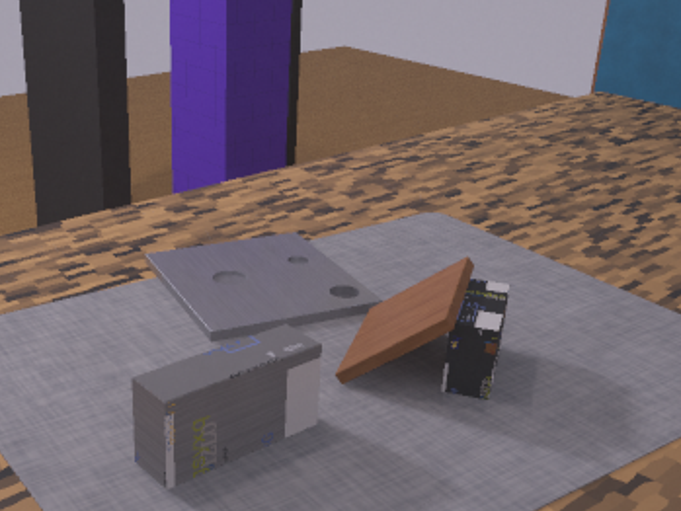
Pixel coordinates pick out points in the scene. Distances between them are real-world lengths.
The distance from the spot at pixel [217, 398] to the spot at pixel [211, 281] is 27.0 centimetres.
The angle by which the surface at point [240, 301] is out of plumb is 90 degrees.
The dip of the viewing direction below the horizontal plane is 23 degrees.
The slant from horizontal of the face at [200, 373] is 0 degrees.
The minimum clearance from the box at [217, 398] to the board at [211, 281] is 10.4 centimetres.
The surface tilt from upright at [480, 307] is 90 degrees.
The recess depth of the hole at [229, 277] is 0.4 centimetres.
